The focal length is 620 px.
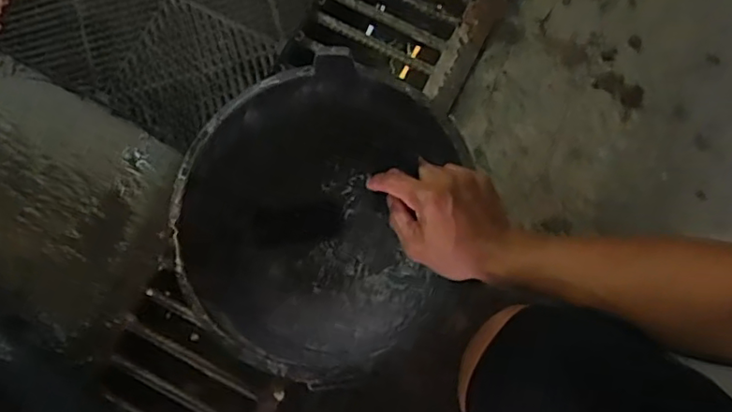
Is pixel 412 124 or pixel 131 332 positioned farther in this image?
pixel 131 332

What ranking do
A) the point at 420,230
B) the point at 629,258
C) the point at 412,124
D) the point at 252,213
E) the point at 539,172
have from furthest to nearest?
the point at 539,172
the point at 252,213
the point at 412,124
the point at 420,230
the point at 629,258

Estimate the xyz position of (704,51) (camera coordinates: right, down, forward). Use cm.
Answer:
(50.4, -23.1, 92.4)

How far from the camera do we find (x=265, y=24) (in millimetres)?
920

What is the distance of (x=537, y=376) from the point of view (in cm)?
45.0

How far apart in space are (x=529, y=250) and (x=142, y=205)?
22.56 inches

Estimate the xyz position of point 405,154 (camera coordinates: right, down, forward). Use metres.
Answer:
(0.048, -0.063, 0.747)

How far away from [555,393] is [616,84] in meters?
0.604

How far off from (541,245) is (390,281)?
270mm

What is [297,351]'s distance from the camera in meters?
0.761

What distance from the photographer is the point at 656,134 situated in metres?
0.894

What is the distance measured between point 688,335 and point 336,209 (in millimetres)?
455

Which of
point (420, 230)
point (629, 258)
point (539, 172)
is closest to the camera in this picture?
point (629, 258)

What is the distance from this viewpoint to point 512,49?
939 millimetres

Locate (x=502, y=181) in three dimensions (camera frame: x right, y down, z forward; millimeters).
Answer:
(192, -35, 876)

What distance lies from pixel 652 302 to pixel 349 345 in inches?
15.22

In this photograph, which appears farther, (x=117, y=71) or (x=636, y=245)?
(x=117, y=71)

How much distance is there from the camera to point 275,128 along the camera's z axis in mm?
718

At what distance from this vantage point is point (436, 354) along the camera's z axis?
31.70 inches

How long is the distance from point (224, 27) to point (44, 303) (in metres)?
0.460

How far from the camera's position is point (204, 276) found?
718 mm

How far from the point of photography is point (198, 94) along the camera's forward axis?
89.9cm

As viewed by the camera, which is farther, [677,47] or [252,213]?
[677,47]
